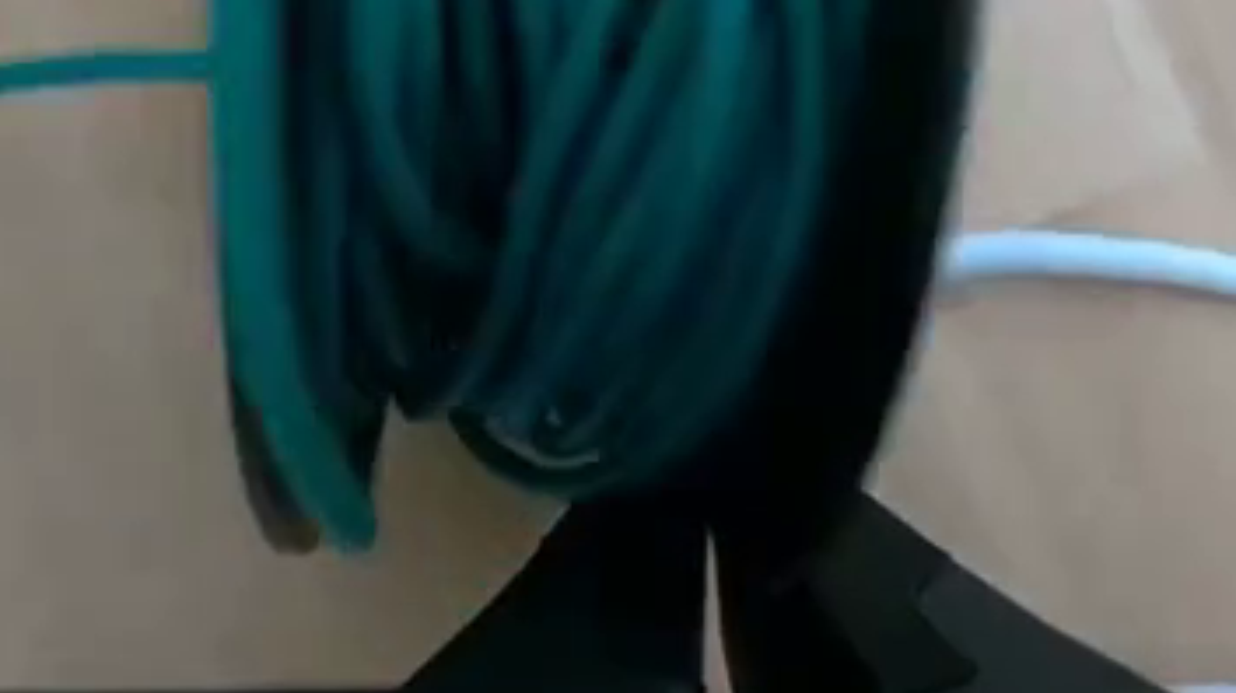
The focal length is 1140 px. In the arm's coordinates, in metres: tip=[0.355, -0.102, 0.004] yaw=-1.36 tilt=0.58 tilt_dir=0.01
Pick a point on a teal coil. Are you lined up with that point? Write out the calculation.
Teal coil: at (523, 127)
Going straight down, the gripper lands at: (713, 450)
Offset right in the image ≈ -0.022 m
Offset up in the image ≈ 0.019 m
Image right, in the arm's axes = (cos(yaw), sin(yaw)) = (cos(-1.36), sin(-1.36)) = (0.209, -0.978)
Image up, in the arm's axes = (-sin(yaw), cos(yaw)) = (0.978, 0.209)
Move = offset right × image right + offset up × image up = -0.022 × (0.209, -0.978) + 0.019 × (0.978, 0.209) = (0.014, 0.025) m
Target = tip + move = (0.355, -0.102) + (0.014, 0.025) = (0.369, -0.077) m
Length of the move = √(0.014² + 0.025²) = 0.029 m
Lined up (within 0.02 m)? 0.029 ≥ 0.02, so no
